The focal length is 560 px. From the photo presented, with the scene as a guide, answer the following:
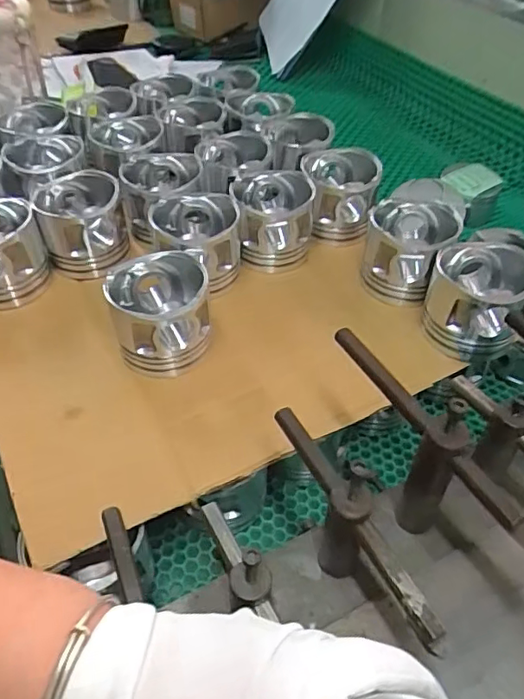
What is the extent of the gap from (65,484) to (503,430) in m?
0.307

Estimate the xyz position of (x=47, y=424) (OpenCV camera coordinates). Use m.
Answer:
(-0.174, 0.061, 0.453)

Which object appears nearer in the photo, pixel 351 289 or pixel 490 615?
pixel 490 615

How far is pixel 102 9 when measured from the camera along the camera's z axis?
1.404 metres

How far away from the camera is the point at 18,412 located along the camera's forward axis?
1.532 feet

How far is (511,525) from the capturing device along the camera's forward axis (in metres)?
0.274

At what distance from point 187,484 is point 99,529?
0.069 meters

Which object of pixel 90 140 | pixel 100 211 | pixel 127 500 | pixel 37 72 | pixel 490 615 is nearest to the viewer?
pixel 490 615

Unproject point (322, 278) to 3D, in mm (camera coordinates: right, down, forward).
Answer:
(64, -74, 584)

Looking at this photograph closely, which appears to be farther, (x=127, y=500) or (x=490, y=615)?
(x=127, y=500)

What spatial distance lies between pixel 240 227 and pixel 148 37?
88.8cm

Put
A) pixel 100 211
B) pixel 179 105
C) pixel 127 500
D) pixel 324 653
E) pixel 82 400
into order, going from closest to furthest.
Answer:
pixel 324 653 → pixel 127 500 → pixel 82 400 → pixel 100 211 → pixel 179 105

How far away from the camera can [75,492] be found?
1.349 ft

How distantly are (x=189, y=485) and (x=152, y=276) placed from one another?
0.191 meters

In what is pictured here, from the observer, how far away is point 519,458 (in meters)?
0.407

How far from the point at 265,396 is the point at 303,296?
5.41 inches

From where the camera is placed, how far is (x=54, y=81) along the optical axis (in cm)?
107.6

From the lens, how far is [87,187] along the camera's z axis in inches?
23.08

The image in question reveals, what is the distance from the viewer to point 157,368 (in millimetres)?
481

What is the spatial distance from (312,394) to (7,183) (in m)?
0.406

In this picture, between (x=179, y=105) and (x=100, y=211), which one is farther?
(x=179, y=105)

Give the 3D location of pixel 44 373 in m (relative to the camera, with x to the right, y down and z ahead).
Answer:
(-0.196, 0.021, 0.502)

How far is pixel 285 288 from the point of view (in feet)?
1.880
